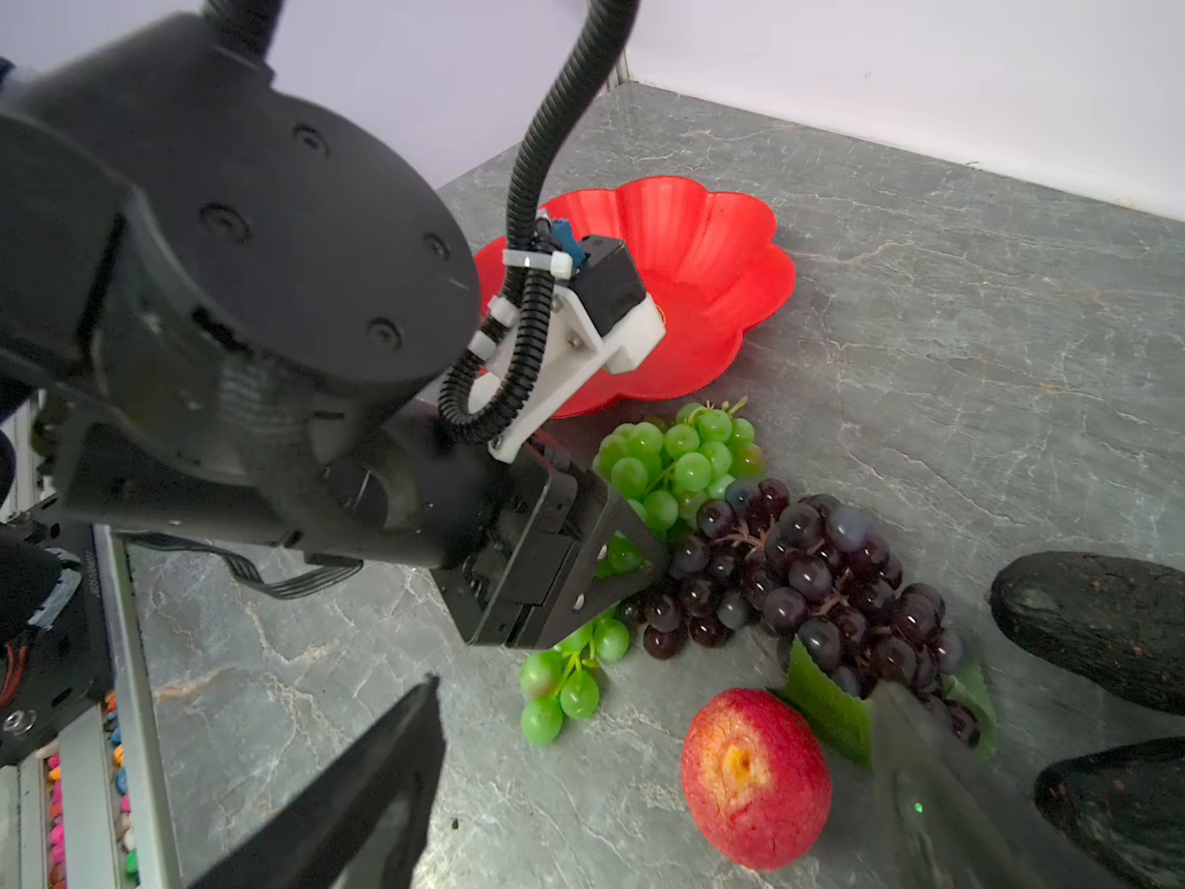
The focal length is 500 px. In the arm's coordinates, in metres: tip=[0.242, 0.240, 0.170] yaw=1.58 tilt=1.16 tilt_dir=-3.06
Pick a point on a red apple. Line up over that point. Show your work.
Red apple: at (755, 776)
Where the gripper would land: (700, 785)
Offset right in the picture ~ 0.020 m
Offset up in the picture ~ 0.001 m
Picture right, in the arm's axes = (cos(yaw), sin(yaw)) = (cos(1.58), sin(1.58)) = (-0.009, 1.000)
Picture up, in the arm's axes = (-sin(yaw), cos(yaw)) = (-1.000, -0.009)
Move = offset right * picture right + offset up * picture up = 0.020 * (-0.009, 1.000) + 0.001 * (-1.000, -0.009) = (-0.001, 0.020) m
Target = tip + move = (0.242, 0.240) + (-0.001, 0.020) = (0.241, 0.260) m
Distance to move = sqrt((-0.001)**2 + 0.020**2) = 0.02002 m
Lined up before the move (within 0.02 m)? 0.02002 >= 0.02, so no
